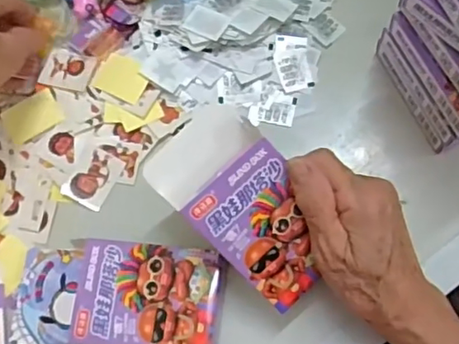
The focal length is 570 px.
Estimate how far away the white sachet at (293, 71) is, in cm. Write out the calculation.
Endpoints: (288, 49), (299, 91)
Physical size ≈ 3.3 cm
Size in pixels = √((299 - 288)² + (91 - 49)²) = 43 px
Depth = focal length · physical size / size in pixels = 570 · 3.3 / 43 = 43.7 cm
